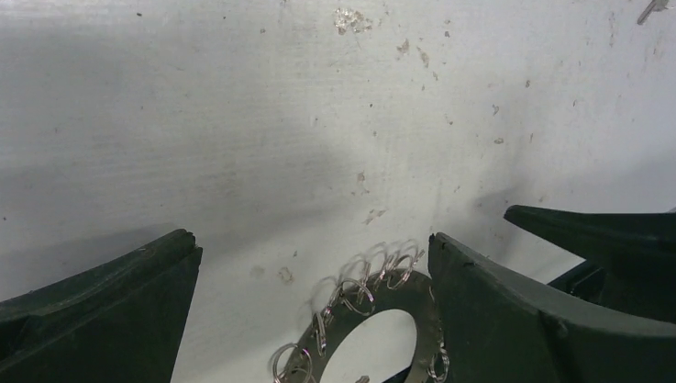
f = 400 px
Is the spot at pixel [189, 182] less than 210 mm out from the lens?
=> Yep
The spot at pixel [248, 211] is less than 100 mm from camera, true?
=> Nope
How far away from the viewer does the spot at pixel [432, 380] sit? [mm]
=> It's roughly 311 mm from the lens.
